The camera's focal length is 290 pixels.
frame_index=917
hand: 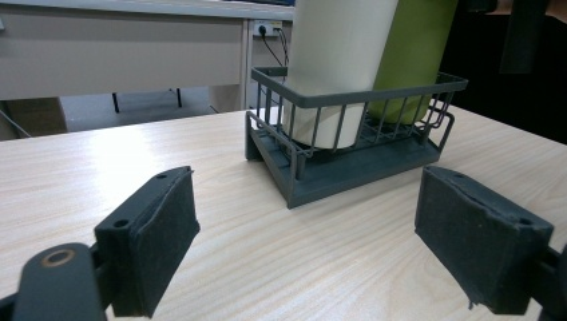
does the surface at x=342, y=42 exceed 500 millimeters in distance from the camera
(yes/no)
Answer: No
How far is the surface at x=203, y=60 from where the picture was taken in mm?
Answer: 1486 millimeters
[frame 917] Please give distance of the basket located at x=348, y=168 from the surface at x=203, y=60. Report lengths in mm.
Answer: 1379 millimeters
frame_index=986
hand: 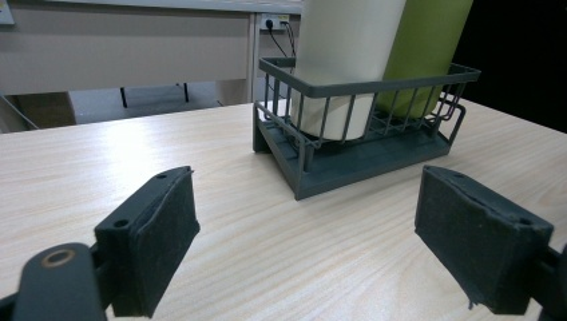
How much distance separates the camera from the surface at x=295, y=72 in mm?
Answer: 265 millimeters
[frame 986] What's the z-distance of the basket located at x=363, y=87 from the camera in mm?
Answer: 234 millimeters
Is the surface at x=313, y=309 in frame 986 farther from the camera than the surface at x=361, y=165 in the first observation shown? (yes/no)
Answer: No
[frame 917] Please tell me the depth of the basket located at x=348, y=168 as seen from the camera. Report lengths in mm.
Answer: 301 millimeters
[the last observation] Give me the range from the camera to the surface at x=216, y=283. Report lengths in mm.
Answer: 183 millimeters
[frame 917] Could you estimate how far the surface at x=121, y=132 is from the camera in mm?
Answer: 362 millimeters
